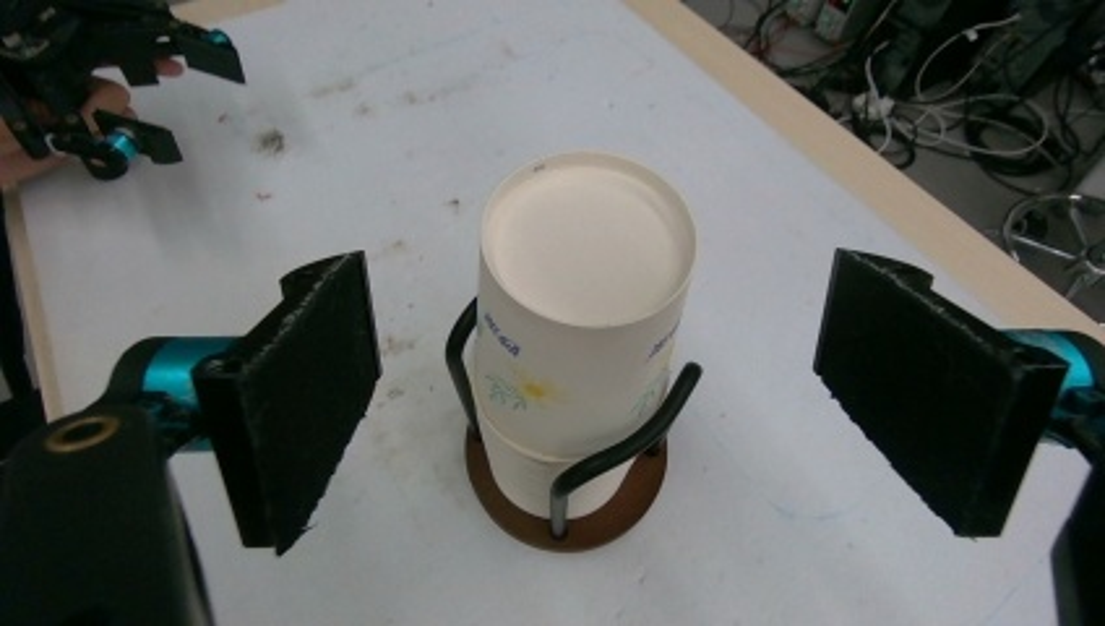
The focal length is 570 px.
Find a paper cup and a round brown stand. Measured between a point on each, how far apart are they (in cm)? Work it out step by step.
Paper cup: at (587, 228), depth: about 15.1 cm
Round brown stand: at (600, 528), depth: about 27.8 cm
Gap across the image: about 12.9 cm
Depth gap = 27.8 - 15.1 = 12.7 cm
Straight-line distance = sqrt(gap across the image^2 + depth gap^2) = sqrt(12.9^2 + 12.7^2) = 18.1 cm
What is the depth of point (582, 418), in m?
0.167
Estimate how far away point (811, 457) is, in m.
0.307
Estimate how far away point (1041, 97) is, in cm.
139.9
